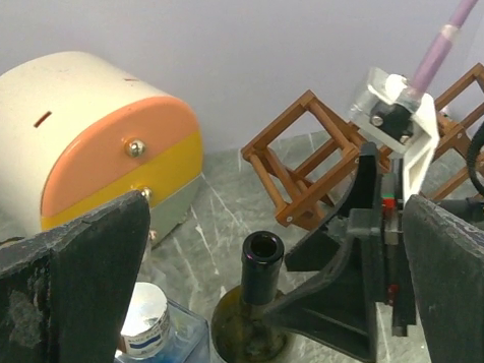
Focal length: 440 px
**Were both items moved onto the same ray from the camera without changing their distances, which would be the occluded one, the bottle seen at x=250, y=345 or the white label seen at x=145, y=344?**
the bottle

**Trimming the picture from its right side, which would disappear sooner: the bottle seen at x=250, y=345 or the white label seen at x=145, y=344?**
the bottle

